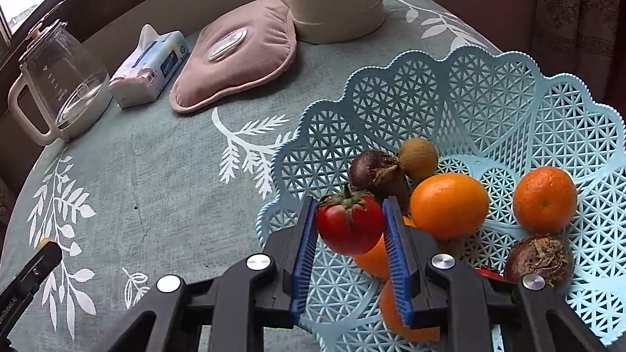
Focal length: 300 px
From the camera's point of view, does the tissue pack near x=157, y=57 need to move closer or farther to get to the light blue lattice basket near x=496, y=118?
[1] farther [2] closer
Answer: [2]
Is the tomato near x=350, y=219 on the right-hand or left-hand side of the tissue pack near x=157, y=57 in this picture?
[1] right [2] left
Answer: [1]
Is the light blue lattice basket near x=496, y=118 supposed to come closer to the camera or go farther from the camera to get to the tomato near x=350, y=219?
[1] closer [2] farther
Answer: [1]
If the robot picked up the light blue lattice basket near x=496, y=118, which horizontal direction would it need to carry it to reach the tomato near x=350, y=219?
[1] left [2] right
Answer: [1]
